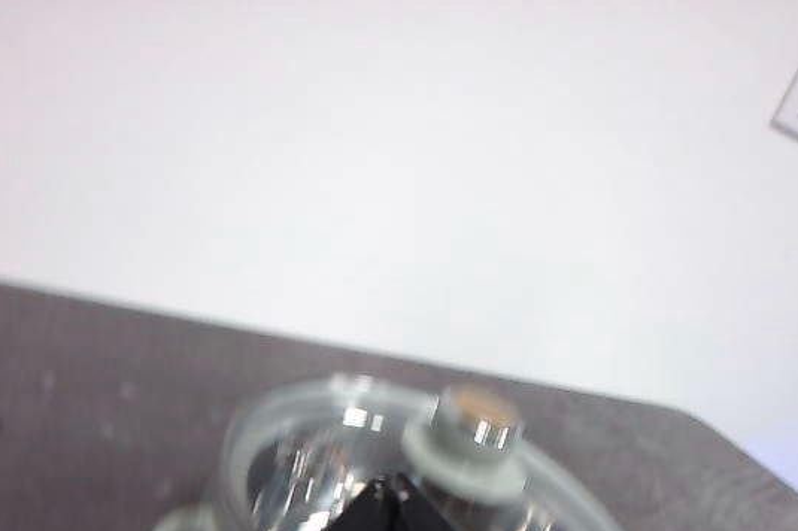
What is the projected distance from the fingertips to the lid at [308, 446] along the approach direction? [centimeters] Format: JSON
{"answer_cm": 23.2}

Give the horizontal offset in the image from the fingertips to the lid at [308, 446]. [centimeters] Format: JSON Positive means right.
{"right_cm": -4.7}

